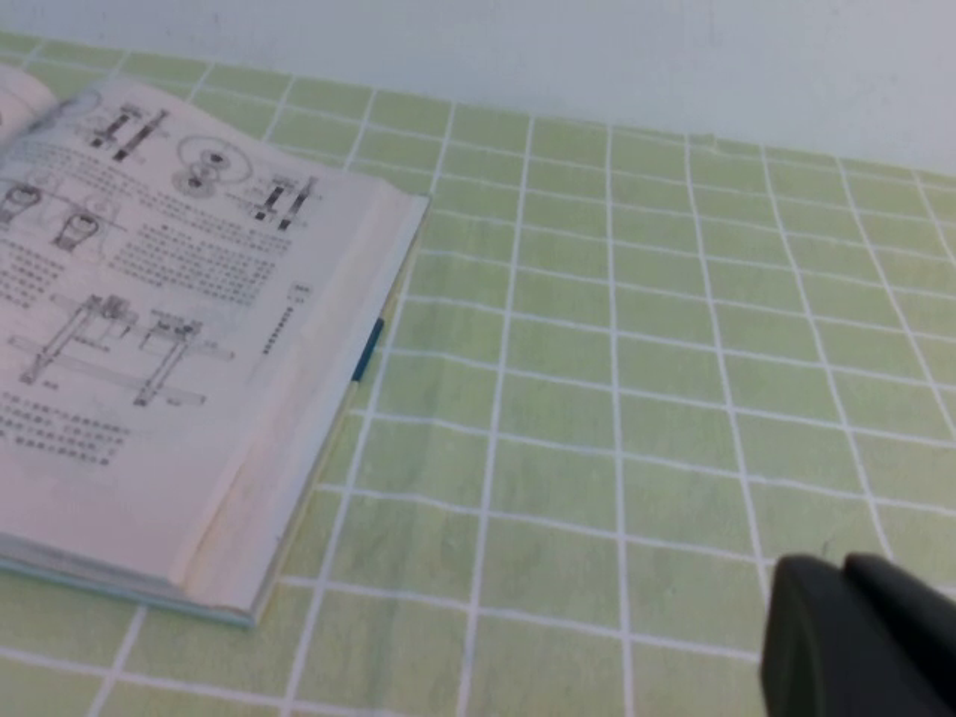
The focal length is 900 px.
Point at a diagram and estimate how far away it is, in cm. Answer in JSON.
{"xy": [214, 163], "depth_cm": 43.4}
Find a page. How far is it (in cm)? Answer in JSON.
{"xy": [27, 100], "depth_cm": 45.1}
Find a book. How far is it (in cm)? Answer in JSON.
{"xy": [197, 275], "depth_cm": 37.3}
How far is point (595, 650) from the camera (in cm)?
28.1
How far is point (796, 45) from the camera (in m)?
0.529
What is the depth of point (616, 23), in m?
0.526
